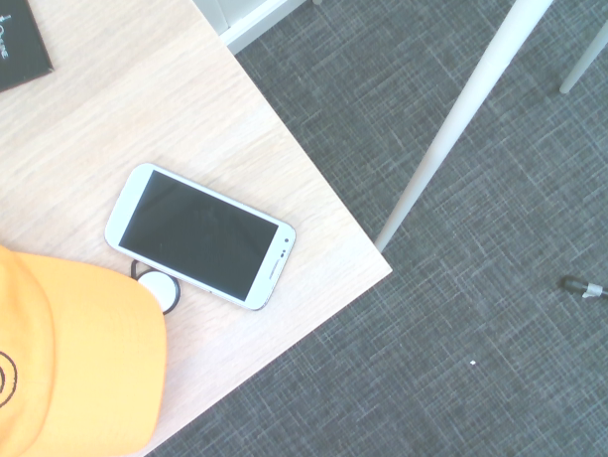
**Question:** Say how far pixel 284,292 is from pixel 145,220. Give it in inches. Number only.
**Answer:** 4.5

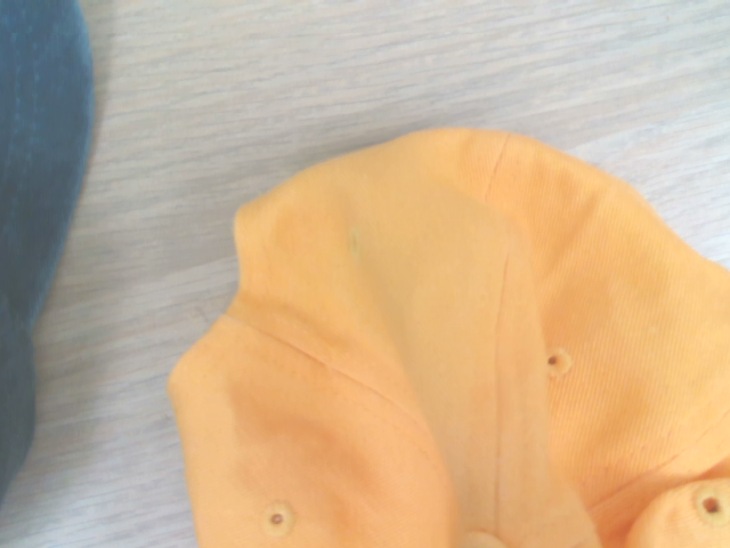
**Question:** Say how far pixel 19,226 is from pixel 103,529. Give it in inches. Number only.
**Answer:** 3.8

